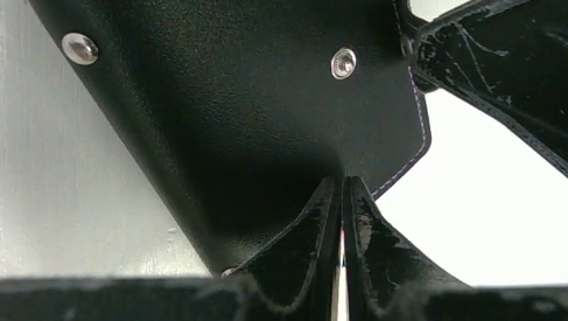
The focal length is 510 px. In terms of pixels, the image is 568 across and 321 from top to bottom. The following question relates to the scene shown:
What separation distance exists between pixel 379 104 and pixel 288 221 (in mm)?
44

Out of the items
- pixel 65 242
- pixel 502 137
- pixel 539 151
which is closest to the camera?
pixel 539 151

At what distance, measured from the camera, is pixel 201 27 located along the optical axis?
0.110 m

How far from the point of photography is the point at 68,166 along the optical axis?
0.409ft

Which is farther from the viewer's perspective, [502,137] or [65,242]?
[502,137]

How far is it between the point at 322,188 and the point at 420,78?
44mm

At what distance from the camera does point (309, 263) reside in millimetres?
85

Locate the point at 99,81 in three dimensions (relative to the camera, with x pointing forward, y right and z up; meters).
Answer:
(0.107, -0.037, 0.016)

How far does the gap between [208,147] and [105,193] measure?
0.097 feet

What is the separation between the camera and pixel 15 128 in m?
0.116

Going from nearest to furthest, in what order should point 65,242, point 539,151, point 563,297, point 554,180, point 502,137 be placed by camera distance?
point 563,297, point 539,151, point 65,242, point 502,137, point 554,180

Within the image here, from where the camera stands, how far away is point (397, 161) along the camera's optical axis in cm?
16.2

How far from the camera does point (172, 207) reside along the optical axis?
0.423 feet

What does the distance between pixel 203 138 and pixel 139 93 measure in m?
0.019

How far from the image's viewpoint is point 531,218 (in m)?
0.256

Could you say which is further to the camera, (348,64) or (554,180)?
(554,180)

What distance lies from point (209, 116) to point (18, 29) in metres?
0.043

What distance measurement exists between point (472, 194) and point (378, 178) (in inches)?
3.16

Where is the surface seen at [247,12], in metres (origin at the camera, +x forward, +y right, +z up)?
(0.115, -0.008, 0.034)

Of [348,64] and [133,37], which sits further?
[348,64]

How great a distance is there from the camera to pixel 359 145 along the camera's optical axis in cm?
15.0

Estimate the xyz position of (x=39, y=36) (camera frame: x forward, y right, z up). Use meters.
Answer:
(0.112, -0.052, 0.027)

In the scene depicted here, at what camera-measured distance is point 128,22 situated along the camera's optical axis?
0.334 feet
